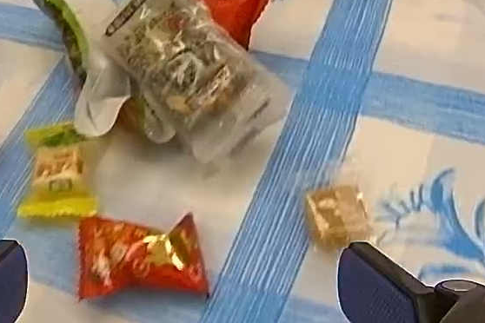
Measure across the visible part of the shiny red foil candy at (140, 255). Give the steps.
Physical span ≈ 4.6 cm
Opposite edges: (77, 258), (202, 253)
Span in the image = √((202 − 77)² + (258 − 253)²) = 125 px
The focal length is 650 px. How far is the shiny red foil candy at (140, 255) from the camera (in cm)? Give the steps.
Distance from the camera = focal length × physical span / span in the image = 650 × 4.6 / 125 = 23.9 cm
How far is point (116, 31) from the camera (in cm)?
28.1
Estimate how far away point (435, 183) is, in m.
0.244
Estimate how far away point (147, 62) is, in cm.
26.9
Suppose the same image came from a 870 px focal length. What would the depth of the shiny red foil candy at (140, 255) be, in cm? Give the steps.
Distance from the camera = focal length × physical span / span in the image = 870 × 4.6 / 125 = 32.0 cm
